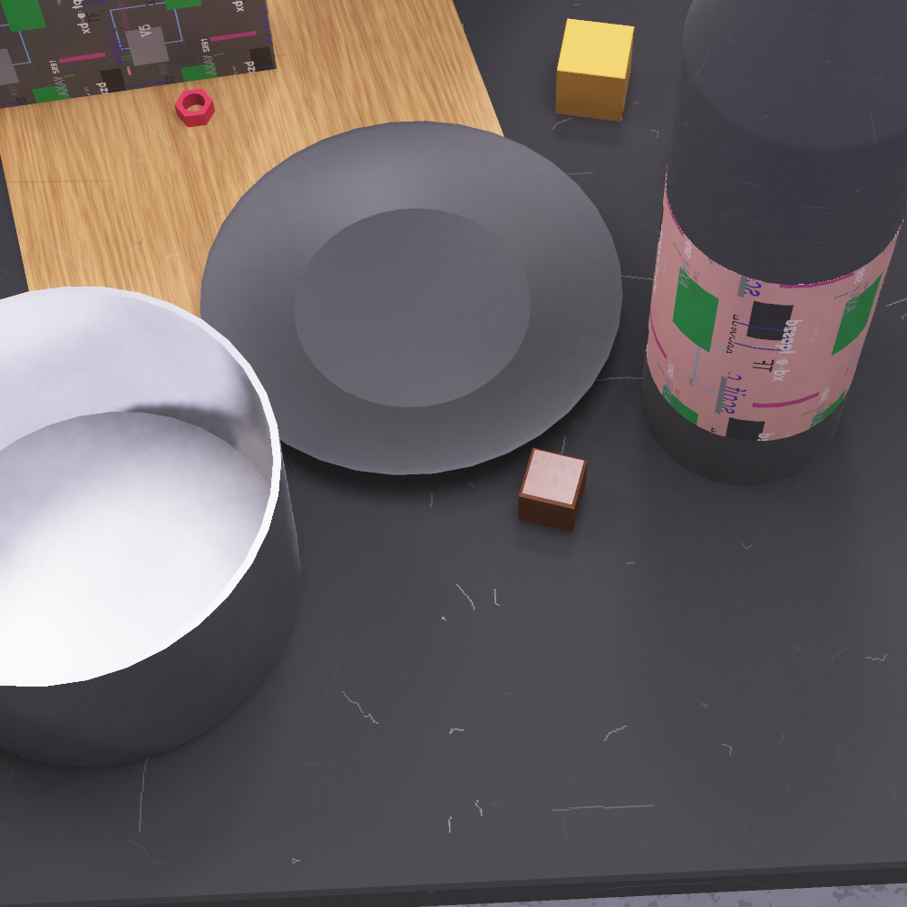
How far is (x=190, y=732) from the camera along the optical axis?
2.386 ft

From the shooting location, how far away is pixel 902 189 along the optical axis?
62.1 cm

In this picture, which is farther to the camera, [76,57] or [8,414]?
[76,57]

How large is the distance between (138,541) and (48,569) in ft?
0.13

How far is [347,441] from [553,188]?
0.524ft

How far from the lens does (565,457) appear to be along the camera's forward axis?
0.77 metres

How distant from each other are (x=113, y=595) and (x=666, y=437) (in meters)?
0.24

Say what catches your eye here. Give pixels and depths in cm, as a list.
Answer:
- cube [552,489]: 75.9 cm
- plate [415,296]: 82.7 cm

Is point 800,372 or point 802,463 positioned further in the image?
point 802,463

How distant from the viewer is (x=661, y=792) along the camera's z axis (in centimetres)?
72.0

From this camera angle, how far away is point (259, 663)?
2.403 feet

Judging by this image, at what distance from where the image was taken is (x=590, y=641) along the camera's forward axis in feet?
2.47

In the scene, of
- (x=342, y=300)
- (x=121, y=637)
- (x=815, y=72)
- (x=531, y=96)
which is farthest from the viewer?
(x=531, y=96)

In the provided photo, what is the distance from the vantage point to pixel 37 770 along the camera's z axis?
73.2cm

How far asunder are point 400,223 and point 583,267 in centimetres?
9.0

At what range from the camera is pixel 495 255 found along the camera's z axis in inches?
32.95

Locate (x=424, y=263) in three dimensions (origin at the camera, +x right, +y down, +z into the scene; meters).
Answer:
(-0.013, -0.087, 0.836)

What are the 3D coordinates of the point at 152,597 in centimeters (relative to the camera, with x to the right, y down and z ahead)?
(-12.5, 6.0, 76.0)
